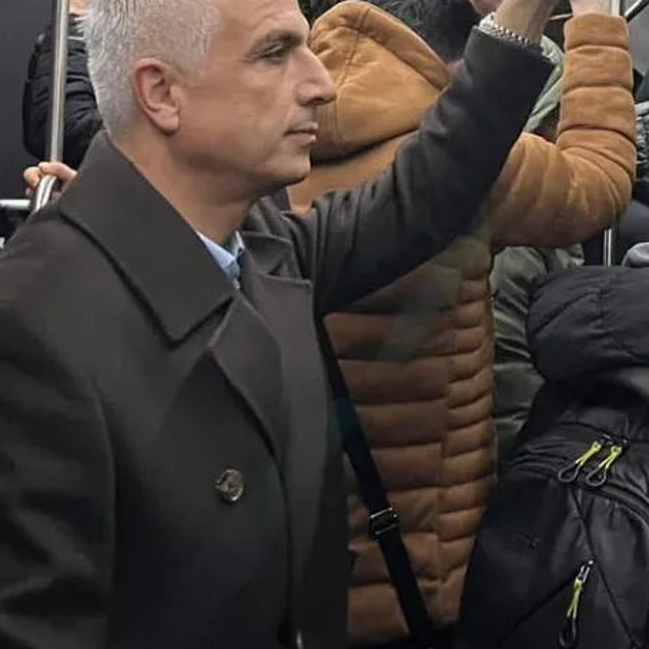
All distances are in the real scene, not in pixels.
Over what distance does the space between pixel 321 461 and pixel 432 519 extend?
20.9 inches

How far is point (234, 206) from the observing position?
1.51 meters

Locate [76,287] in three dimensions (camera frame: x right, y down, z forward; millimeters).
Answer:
(-253, -40, 1266)

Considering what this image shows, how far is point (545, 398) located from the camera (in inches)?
80.9

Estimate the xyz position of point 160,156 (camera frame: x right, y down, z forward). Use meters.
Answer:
(-0.20, -0.20, 1.47)

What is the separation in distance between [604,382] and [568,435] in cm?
10

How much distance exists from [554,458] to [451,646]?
1.07 feet

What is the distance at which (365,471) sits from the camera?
1.86m

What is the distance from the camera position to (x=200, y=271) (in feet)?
4.42

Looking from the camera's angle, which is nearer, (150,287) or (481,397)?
(150,287)

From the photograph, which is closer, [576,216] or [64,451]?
[64,451]

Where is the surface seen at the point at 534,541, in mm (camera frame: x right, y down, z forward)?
(313, 321, 1816)

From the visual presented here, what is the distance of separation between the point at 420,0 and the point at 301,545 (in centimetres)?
121

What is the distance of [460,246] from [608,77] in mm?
449

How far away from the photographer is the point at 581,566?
1752 mm

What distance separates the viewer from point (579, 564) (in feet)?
5.76

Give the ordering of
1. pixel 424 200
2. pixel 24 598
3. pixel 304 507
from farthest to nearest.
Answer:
pixel 424 200 > pixel 304 507 > pixel 24 598

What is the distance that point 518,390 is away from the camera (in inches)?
91.8

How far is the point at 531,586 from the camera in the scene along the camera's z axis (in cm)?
179

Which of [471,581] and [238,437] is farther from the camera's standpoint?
[471,581]

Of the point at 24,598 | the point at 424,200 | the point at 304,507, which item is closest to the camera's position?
the point at 24,598

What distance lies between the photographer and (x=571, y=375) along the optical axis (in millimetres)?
1901

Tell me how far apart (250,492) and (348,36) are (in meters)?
0.90
